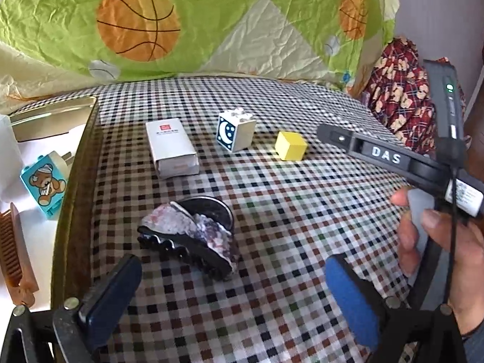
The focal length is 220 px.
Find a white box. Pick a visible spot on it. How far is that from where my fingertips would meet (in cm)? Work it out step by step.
Where the fingertips would meet: at (232, 250), depth ≈ 13.1 cm
White box: at (172, 147), depth ≈ 19.9 cm
Forward = object depth - fingertip depth = 19.9 - 13.1 = 6.8 cm
Right of the fingertips ≈ -5.6 cm
Down from the fingertips ≈ -7.8 cm
Straight-line distance = sqrt(forward^2 + right^2 + down^2) = sqrt(6.8^2 + (-5.6)^2 + (-7.8)^2) = 11.8 cm
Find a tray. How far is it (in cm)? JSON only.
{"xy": [70, 181], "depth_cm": 12.0}
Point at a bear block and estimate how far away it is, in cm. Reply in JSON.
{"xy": [45, 185], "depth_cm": 12.2}
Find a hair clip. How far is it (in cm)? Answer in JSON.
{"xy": [189, 235], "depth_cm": 13.4}
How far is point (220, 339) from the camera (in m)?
0.116
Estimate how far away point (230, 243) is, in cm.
14.0
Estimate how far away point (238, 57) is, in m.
0.408
